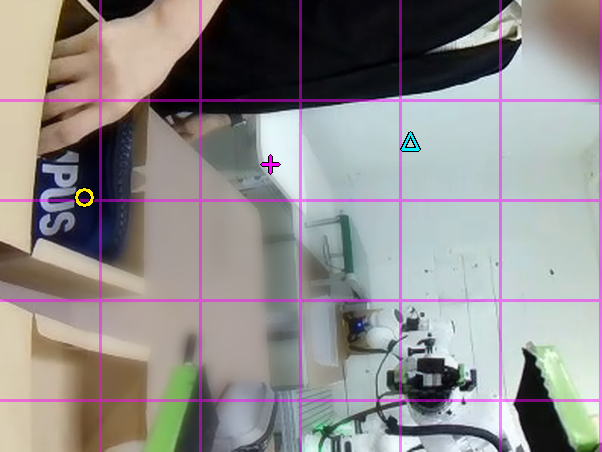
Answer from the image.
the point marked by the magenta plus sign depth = 5 ft
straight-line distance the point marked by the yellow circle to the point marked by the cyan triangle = 11 ft
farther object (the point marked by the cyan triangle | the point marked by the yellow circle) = the point marked by the cyan triangle
